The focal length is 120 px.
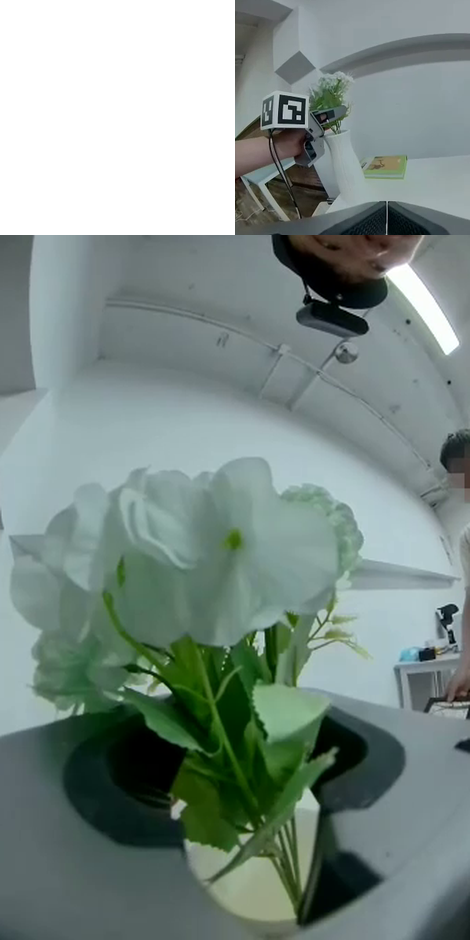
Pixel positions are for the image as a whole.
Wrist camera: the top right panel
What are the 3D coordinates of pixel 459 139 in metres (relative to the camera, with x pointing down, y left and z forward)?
(0.140, -0.853, 0.670)

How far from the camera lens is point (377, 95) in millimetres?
979

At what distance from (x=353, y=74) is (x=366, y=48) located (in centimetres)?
27.0

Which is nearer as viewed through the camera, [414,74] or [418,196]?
[418,196]

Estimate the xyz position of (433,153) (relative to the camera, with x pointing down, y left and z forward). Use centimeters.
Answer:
(28.8, -68.2, 79.5)

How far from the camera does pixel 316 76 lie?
3.449 ft

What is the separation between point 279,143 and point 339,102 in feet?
0.564

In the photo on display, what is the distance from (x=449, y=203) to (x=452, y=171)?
0.570ft

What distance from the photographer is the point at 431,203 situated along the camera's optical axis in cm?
21.8

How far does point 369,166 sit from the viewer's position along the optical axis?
0.504 metres

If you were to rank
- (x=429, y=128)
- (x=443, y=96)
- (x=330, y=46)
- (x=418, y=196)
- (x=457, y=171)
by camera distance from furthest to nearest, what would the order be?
(x=330, y=46), (x=429, y=128), (x=443, y=96), (x=457, y=171), (x=418, y=196)

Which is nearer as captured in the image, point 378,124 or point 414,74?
point 414,74

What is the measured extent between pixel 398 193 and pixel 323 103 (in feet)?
1.174

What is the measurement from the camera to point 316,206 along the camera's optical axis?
1316 millimetres

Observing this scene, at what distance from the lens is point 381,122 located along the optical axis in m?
0.996

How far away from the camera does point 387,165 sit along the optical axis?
46.7cm

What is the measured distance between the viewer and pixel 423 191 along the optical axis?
0.899 feet
